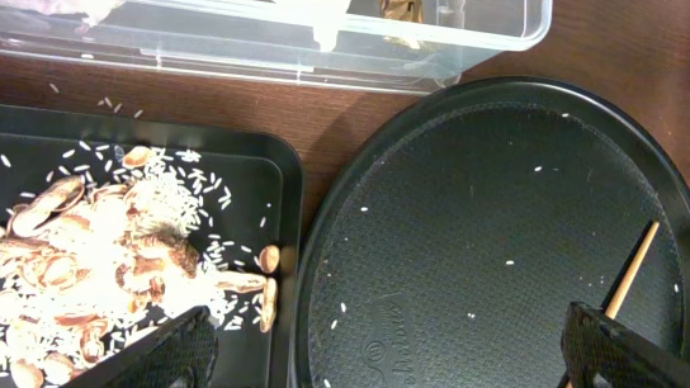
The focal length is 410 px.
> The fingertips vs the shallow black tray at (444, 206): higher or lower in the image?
lower
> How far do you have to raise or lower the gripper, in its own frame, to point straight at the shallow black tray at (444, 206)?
down 8.0cm
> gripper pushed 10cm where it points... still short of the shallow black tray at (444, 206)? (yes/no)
yes
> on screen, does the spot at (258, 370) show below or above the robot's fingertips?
below
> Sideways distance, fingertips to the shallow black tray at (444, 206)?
right 3.9cm
